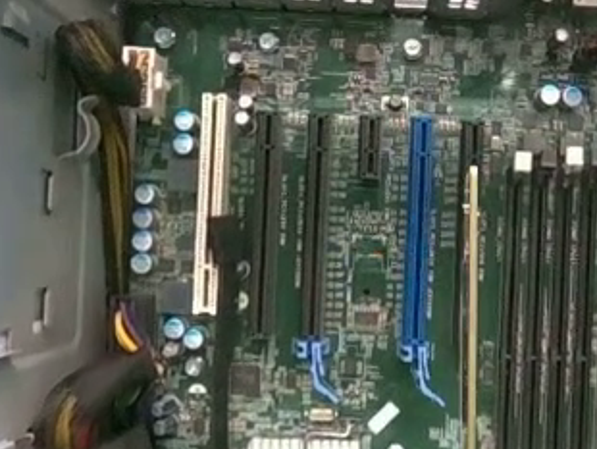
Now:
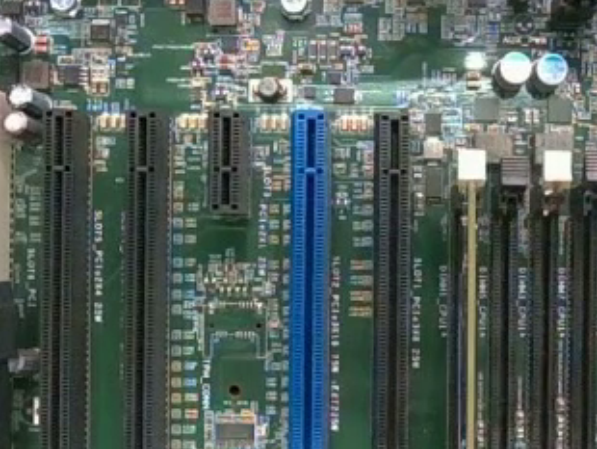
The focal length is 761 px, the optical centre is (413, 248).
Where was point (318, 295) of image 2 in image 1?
[425, 233]
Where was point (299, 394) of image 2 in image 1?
[411, 291]
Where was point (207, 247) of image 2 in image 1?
[352, 200]
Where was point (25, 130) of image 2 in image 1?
[247, 123]
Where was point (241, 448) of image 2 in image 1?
[369, 327]
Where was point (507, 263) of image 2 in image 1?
[540, 216]
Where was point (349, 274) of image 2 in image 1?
[441, 220]
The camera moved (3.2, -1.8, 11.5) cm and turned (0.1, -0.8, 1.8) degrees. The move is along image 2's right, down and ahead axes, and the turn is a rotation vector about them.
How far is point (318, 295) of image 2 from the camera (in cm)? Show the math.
In image 1: (425, 233)
Lens distortion: small
Without the rotation = (425, 233) rotated by (-0.1, 0.8, -1.8) degrees = (435, 234)
Shift in x = 435 - 318 = 117 px
Pixels from centre = 435 - 413 = 22 px
Depth = (focal length * move right - pixels from centre * move ahead) / shift = (761 * 3.2 - 22 * 11.5) / 117 = (2435.2 - 253) / 117 = 2182.2 / 117 = 18.7 cm
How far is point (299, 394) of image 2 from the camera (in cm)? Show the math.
In image 1: (411, 291)
Lens distortion: small
Without the rotation = (411, 291) rotated by (-0.1, 0.8, -1.8) degrees = (423, 292)
Shift in x = 423 - 299 = 124 px
Pixels from centre = 423 - 413 = 10 px
Depth = (focal length * move right - pixels from centre * move ahead) / shift = (761 * 3.2 - 10 * 11.5) / 124 = (2435.2 - 115) / 124 = 2320.2 / 124 = 18.7 cm
